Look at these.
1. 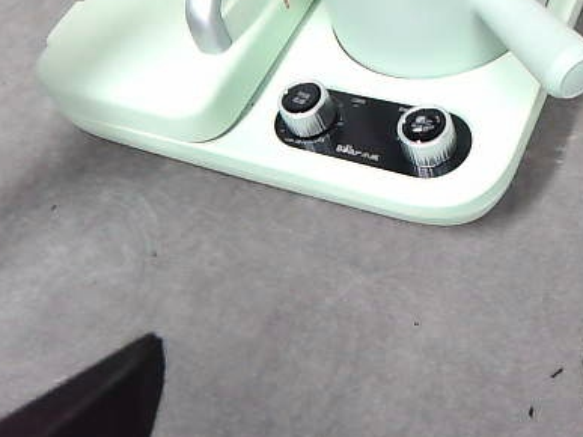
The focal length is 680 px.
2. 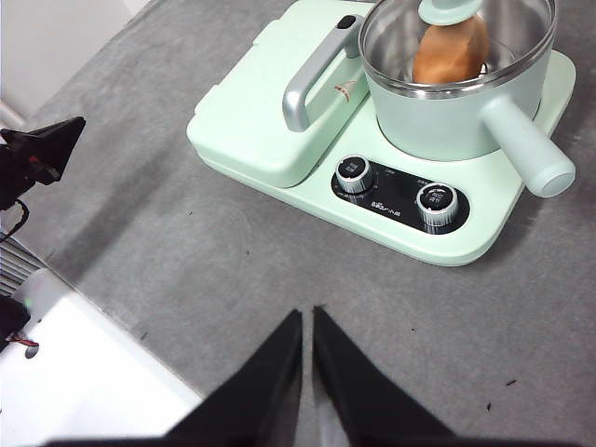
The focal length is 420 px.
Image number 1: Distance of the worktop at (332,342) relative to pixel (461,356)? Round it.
I'd say 3 inches.
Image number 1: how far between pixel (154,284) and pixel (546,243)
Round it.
~10 inches
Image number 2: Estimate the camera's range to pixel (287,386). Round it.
Somewhere near 3 inches.
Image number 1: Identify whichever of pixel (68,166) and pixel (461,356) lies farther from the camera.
I'd go with pixel (68,166).
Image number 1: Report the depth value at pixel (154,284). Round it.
19 inches.
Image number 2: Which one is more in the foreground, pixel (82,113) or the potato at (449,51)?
The potato at (449,51), by the look of it.
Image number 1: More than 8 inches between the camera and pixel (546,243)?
yes
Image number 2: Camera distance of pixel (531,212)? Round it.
16 inches from the camera.
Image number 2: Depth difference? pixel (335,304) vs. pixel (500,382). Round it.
Pixel (335,304) sits 3 inches further back.
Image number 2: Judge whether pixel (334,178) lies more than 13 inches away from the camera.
yes
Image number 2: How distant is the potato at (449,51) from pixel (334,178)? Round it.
~6 inches
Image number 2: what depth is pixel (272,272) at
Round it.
18 inches, roughly.
